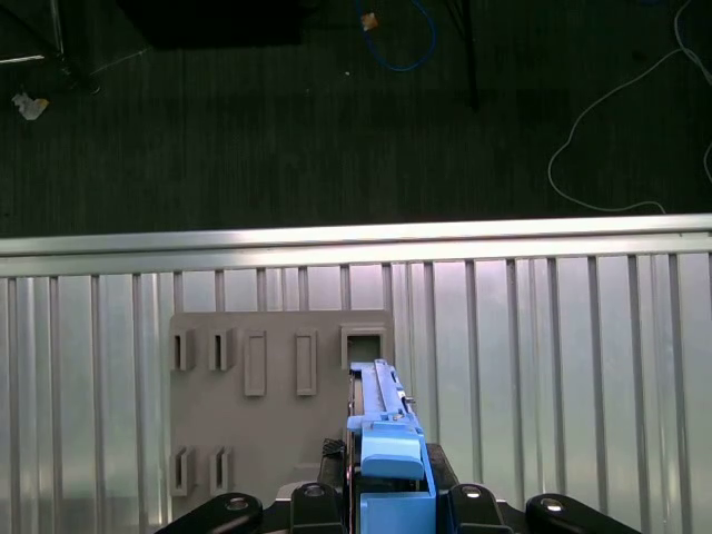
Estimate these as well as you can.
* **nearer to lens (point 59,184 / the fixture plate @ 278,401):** fixture plate @ 278,401
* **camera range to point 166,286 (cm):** 41.5
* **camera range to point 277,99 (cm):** 123.0
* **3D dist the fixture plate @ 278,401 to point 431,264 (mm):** 191
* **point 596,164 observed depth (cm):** 125.3
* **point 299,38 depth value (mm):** 1235
